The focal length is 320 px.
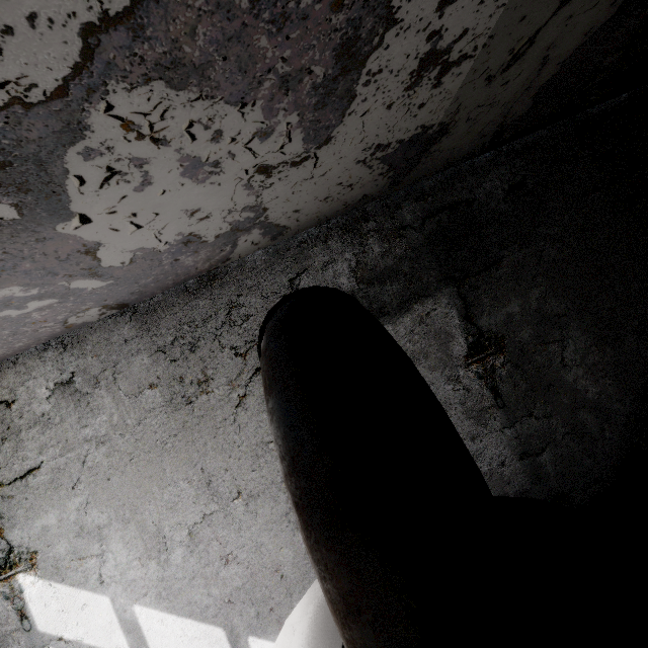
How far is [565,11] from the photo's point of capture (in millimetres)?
2793

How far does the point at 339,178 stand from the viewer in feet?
13.2

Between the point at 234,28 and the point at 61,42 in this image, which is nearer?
the point at 61,42

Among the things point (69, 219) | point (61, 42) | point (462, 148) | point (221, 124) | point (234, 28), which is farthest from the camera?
point (462, 148)

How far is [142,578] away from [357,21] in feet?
23.4

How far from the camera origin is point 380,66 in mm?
2473

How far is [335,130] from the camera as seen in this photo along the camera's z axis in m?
3.01

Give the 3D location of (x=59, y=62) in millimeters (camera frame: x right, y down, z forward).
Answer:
(-1262, -1248, 1545)

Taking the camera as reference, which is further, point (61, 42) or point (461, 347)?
point (461, 347)

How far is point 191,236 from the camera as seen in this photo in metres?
3.80

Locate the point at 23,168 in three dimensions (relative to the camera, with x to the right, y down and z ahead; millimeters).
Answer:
(-1859, -962, 2006)

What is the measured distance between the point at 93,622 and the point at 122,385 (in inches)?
140

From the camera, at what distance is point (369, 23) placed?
2.07 metres

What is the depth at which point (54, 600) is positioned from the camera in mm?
4895

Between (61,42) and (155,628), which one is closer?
(61,42)

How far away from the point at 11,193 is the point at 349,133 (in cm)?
272

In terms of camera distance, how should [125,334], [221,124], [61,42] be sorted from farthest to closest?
[125,334], [221,124], [61,42]

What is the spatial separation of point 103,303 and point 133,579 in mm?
4213

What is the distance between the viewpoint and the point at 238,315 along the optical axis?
205 inches

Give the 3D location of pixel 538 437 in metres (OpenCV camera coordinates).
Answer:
(3.45, 1.84, 5.23)

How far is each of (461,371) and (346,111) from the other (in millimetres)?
4099

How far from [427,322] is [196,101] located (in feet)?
14.1

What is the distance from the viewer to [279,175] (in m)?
3.36
